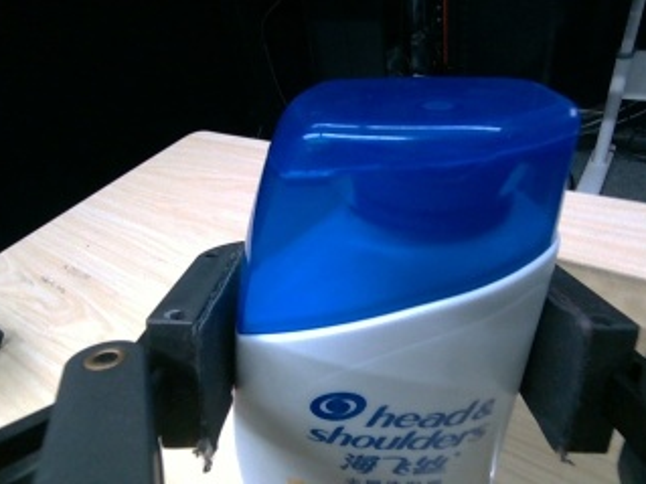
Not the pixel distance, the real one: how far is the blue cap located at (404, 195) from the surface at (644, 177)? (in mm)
1787
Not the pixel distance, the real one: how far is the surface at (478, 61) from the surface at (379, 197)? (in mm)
1648
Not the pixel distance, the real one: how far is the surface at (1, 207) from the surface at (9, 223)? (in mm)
36
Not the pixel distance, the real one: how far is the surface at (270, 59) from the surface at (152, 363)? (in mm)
1465
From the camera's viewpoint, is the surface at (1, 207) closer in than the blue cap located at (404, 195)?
no
